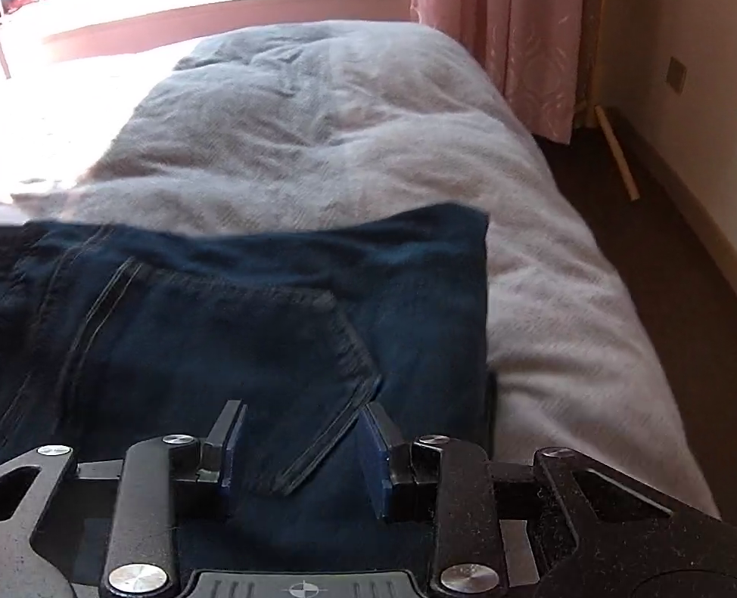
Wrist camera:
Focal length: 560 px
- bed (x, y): (570,302)
